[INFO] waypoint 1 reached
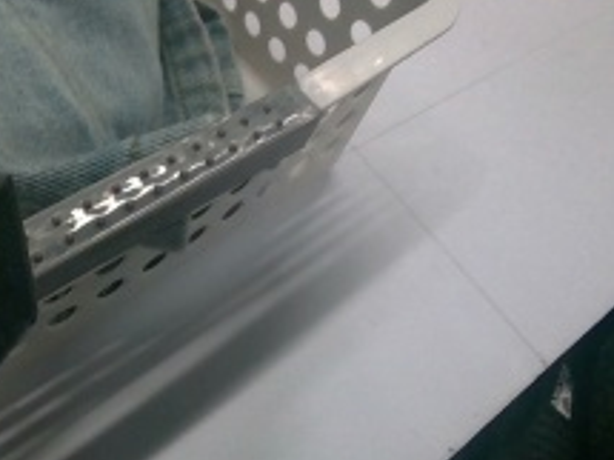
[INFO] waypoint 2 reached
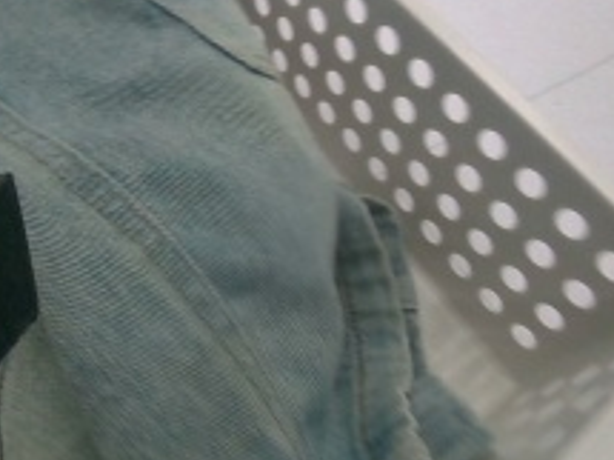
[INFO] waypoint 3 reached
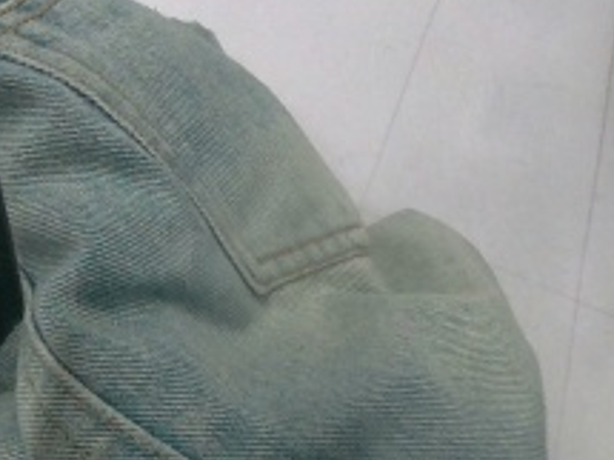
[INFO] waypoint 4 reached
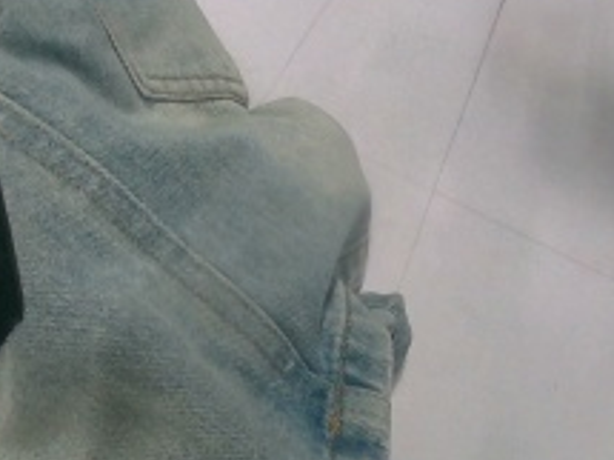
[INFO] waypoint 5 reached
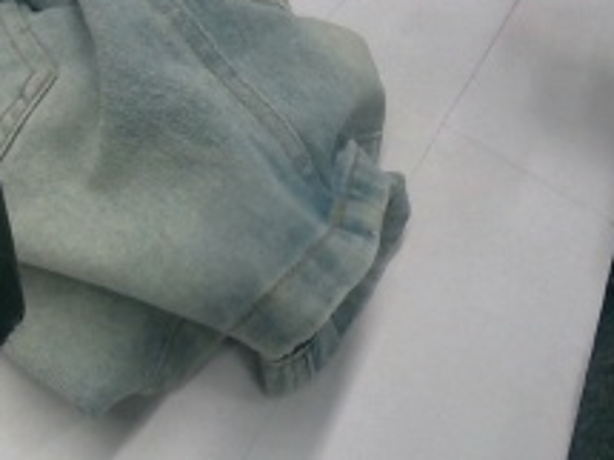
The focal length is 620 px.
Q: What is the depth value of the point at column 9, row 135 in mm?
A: About 202mm.
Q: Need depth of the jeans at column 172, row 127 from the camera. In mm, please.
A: About 188mm.
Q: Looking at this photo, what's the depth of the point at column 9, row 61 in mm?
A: About 215mm.
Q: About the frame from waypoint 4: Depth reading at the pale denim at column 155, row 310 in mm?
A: About 143mm.
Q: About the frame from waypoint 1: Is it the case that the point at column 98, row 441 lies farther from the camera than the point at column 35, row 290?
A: Yes.
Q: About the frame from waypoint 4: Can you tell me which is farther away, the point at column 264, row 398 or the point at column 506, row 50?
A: The point at column 506, row 50.
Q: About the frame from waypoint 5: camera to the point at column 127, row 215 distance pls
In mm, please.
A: About 187mm.
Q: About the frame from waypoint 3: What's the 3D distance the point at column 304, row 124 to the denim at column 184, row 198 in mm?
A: About 133mm.
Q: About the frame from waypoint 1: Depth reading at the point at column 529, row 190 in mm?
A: About 256mm.
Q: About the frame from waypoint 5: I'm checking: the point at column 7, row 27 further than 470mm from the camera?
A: No.
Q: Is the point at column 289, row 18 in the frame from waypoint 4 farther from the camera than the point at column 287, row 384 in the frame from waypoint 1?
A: Yes.
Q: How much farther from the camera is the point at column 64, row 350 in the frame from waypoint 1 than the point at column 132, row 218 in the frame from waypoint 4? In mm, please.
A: 28mm.
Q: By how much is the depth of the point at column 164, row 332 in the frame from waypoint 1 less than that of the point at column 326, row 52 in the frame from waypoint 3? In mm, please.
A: 93mm.
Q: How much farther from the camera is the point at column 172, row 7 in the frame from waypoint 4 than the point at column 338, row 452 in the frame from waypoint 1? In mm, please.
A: 40mm.
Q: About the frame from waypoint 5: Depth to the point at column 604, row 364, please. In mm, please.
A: About 268mm.
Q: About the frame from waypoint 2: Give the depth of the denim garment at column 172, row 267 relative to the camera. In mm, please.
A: About 137mm.
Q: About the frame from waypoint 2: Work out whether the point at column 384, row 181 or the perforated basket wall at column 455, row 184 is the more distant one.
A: The point at column 384, row 181.
